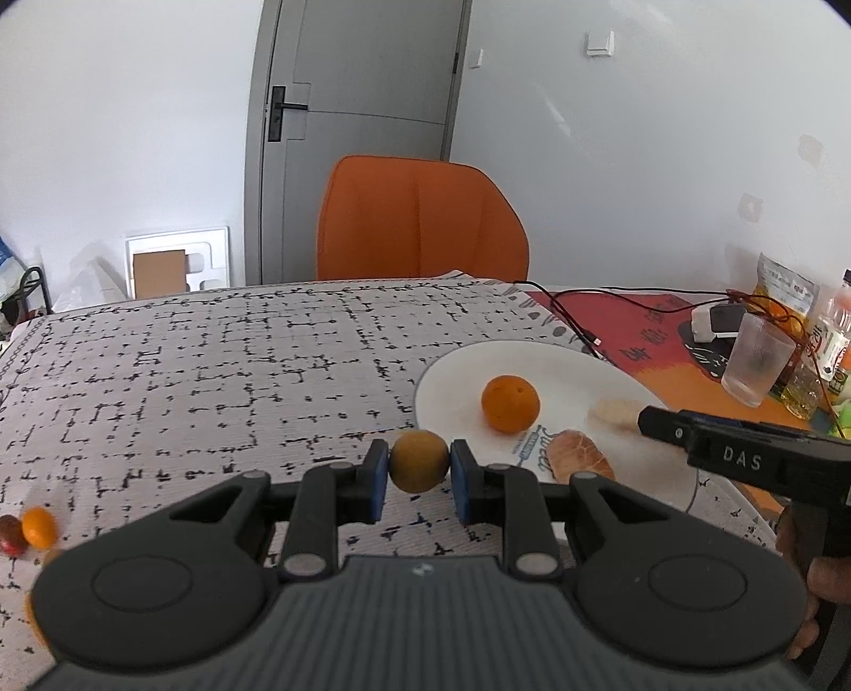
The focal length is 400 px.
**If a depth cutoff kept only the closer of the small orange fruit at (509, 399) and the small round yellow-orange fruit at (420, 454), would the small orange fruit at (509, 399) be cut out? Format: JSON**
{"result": "yes"}

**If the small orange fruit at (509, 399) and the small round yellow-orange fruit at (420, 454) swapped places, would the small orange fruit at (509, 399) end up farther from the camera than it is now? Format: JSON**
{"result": "no"}

